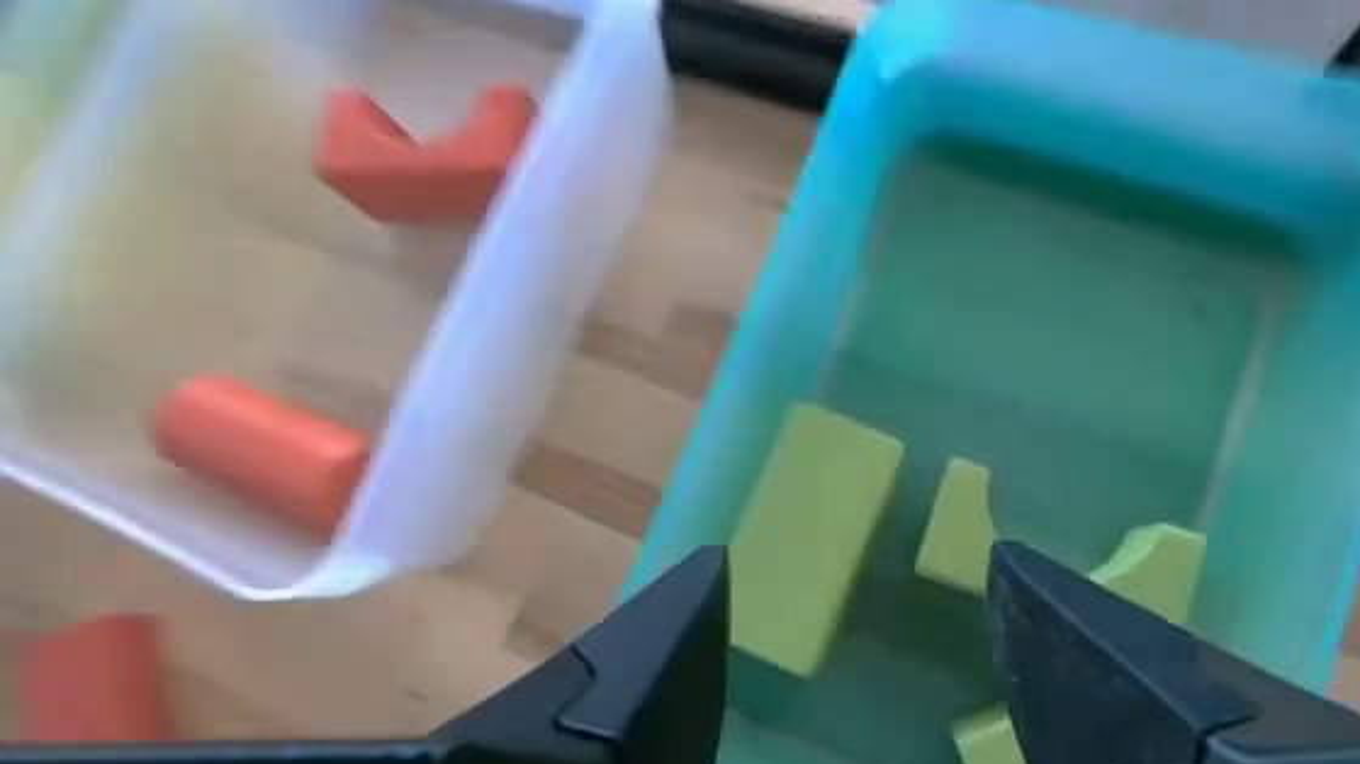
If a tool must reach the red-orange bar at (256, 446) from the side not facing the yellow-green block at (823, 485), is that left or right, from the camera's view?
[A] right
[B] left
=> [B]
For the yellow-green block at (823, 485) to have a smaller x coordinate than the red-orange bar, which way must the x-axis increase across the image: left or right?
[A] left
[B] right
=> [A]
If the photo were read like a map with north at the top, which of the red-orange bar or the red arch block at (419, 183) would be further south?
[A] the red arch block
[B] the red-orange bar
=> [B]
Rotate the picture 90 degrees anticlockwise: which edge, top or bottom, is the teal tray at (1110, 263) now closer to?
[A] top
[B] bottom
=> [A]
